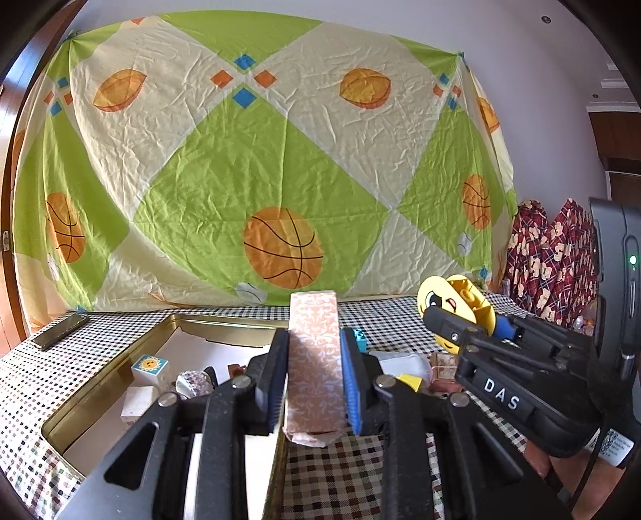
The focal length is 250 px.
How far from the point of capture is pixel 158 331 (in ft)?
0.926

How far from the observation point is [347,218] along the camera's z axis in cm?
47.9

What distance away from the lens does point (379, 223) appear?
0.499m

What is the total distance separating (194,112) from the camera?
1.158 feet

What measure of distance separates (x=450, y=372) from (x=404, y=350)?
0.096m

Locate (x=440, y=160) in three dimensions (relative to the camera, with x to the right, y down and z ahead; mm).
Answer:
(319, -285, 508)

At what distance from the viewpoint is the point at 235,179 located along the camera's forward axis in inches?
16.00

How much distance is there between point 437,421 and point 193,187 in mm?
467

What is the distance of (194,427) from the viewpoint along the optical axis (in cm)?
6.4

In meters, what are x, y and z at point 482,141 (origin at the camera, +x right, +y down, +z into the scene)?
(0.520, -0.408, 0.537)

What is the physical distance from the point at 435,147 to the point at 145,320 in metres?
0.771

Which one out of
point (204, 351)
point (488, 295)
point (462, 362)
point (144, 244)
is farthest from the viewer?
point (488, 295)

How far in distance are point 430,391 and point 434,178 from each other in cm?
48.5

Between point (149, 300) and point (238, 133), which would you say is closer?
point (238, 133)

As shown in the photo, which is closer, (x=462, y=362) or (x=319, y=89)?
(x=462, y=362)

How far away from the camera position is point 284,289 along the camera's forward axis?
482mm

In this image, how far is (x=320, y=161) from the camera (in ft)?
1.446

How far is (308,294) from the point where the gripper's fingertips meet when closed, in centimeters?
2.4

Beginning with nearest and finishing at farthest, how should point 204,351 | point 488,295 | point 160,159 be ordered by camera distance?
1. point 204,351
2. point 160,159
3. point 488,295

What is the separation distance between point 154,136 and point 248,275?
34.3cm

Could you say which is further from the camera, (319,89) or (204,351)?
(319,89)

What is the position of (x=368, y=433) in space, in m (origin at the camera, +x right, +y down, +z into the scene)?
(0.018, 0.051, 0.065)

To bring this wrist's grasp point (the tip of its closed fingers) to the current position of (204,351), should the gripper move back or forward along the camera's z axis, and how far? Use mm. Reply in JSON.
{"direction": "forward", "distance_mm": 177}

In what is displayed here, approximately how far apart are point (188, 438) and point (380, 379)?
0.071m

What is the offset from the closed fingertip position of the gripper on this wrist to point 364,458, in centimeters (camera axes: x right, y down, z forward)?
(4.4, 12.2, 2.9)

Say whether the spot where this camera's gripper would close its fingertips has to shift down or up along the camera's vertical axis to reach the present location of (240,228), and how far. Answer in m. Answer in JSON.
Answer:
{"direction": "up", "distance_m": 0.118}

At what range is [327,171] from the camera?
1.471 feet
